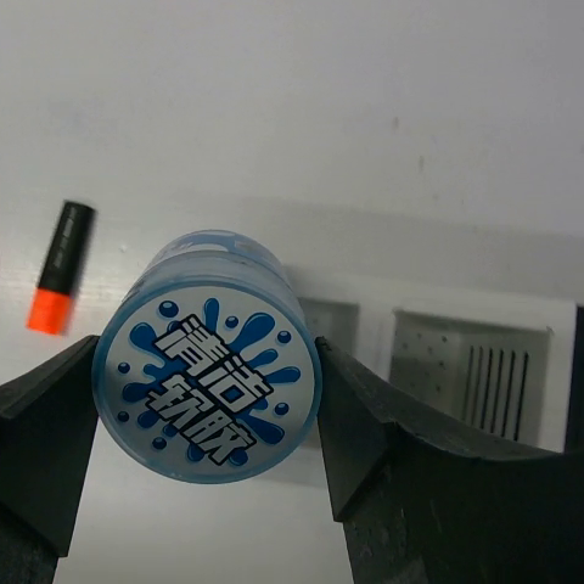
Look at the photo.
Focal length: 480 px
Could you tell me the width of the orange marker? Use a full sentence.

The span of the orange marker from edge to edge is 1.0 inches.

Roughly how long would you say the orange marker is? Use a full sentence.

The overall length of the orange marker works out to 4.0 inches.

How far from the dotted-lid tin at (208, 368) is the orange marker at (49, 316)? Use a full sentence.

A straight line from the orange marker at (49, 316) to the dotted-lid tin at (208, 368) would be 10.6 inches long.

